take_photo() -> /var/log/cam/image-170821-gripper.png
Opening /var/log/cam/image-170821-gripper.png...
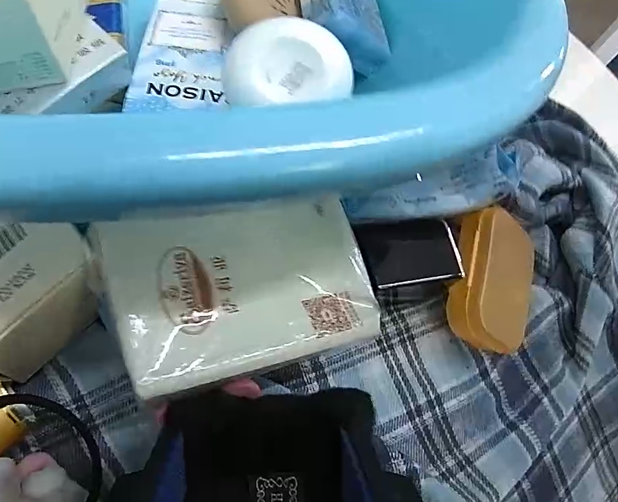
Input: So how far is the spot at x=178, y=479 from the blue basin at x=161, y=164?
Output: My estimate is 8 centimetres.
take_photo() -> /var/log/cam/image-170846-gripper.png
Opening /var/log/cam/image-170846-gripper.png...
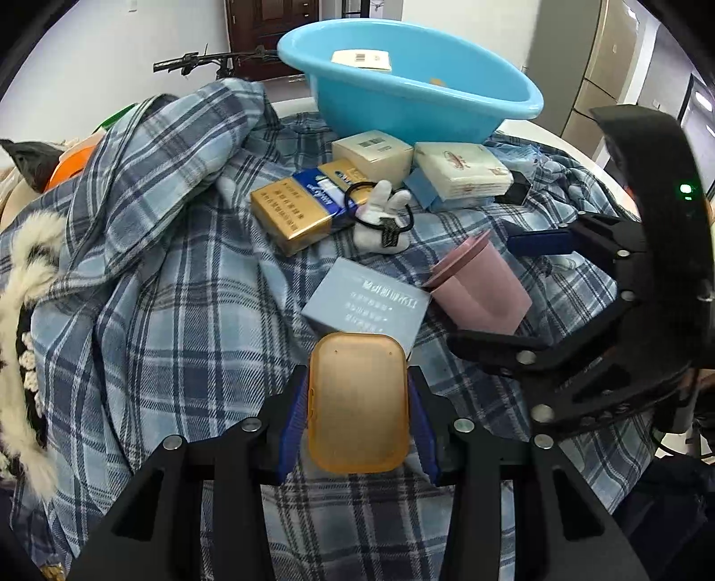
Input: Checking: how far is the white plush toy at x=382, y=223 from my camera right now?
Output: Estimated at 17 centimetres.
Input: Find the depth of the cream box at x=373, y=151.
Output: Roughly 20 centimetres from the viewpoint.
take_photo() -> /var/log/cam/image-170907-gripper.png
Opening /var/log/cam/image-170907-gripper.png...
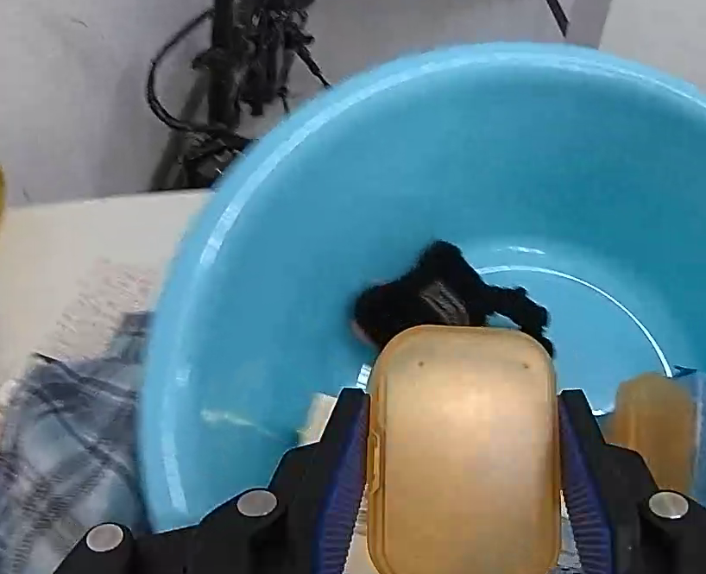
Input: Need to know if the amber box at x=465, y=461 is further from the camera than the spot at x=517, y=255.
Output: No
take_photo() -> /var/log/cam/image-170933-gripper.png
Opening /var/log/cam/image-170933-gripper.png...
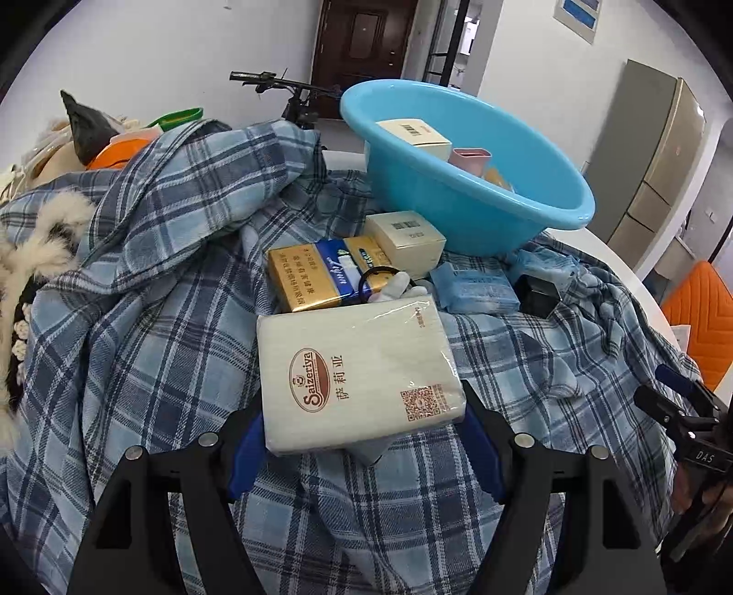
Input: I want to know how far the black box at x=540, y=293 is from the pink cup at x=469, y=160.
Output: I get 15 centimetres.
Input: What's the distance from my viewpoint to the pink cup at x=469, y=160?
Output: Maybe 25 centimetres.
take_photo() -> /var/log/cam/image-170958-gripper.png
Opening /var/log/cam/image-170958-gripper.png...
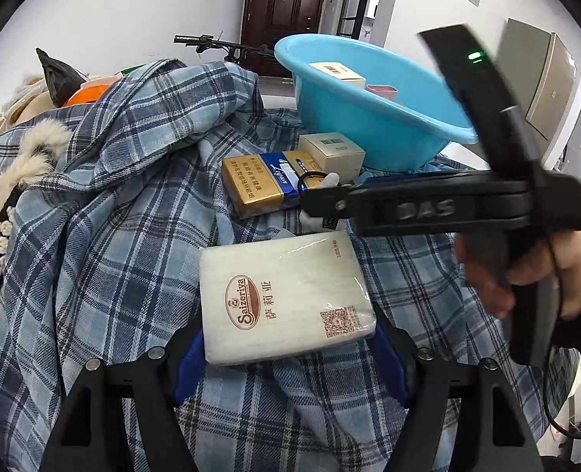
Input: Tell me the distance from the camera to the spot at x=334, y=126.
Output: 25 centimetres or so.
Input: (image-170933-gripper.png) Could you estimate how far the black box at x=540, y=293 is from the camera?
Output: Looks like 23 centimetres.
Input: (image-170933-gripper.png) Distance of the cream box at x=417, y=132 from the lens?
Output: Depth: 22 centimetres.
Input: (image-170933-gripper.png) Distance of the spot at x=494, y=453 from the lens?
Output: It's about 7 centimetres away.
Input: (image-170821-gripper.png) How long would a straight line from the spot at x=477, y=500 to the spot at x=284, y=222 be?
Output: Looks like 13 centimetres.
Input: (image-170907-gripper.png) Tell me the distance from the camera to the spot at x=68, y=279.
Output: The camera is 36 centimetres from the spot at x=68, y=279.
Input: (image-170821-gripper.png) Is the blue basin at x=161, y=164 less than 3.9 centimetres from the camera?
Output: No
